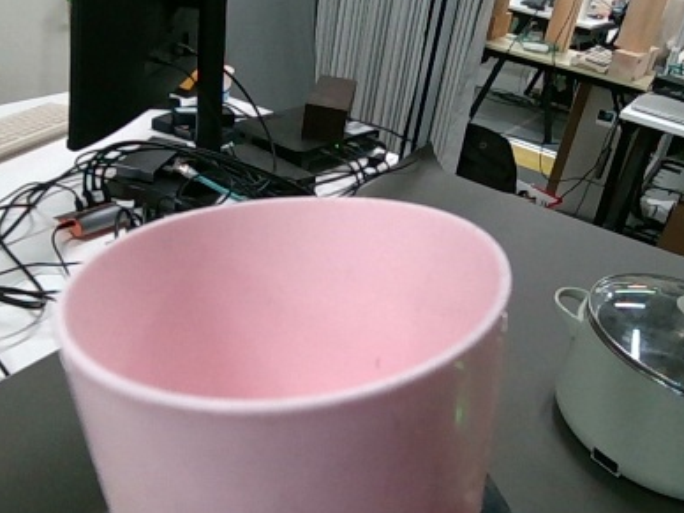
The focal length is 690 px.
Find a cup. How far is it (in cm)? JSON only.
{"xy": [284, 362], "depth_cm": 15.0}
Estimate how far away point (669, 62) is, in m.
2.511
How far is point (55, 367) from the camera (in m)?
0.710
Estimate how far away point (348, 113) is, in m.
1.290
